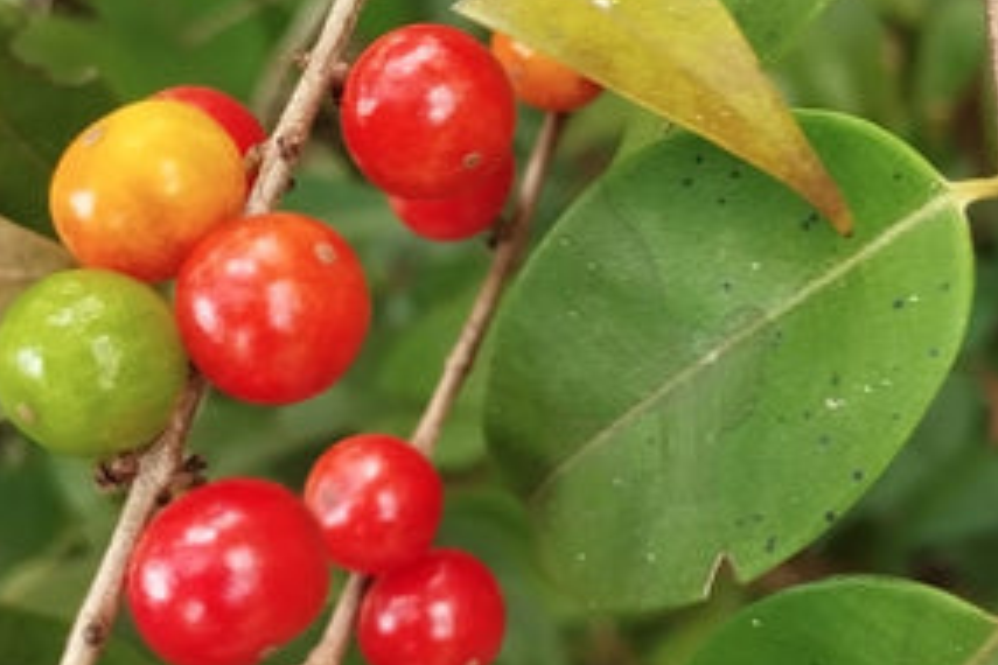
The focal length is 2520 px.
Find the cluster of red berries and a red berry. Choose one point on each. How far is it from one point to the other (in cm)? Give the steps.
Cluster of red berries: pixel (288, 554), depth ~ 12.6 cm
Red berry: pixel (225, 575), depth ~ 12.4 cm
Gap across the image ~ 0.3 cm
Depth gap = 12.6 - 12.4 = 0.2 cm
Distance = sqrt(gap across the image**2 + depth gap**2) = sqrt(0.3**2 + 0.2**2) = 0.4 cm
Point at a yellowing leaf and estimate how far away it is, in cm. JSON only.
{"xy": [628, 26], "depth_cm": 11.8}
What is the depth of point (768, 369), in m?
0.130
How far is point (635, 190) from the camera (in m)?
0.133
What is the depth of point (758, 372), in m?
0.130
